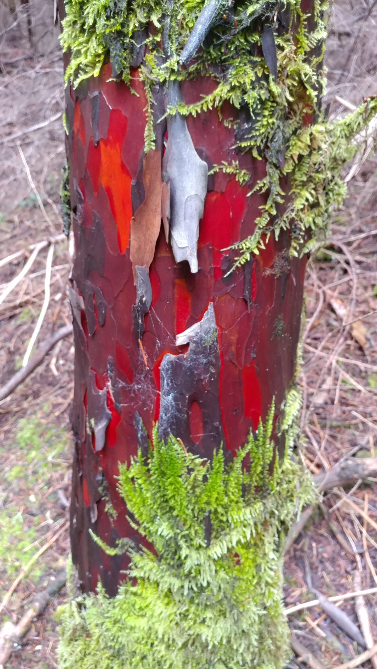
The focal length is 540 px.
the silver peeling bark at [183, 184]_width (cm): 3.3
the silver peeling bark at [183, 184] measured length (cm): 14.7
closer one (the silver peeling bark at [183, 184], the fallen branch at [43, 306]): silver peeling bark
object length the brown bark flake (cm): 10.3
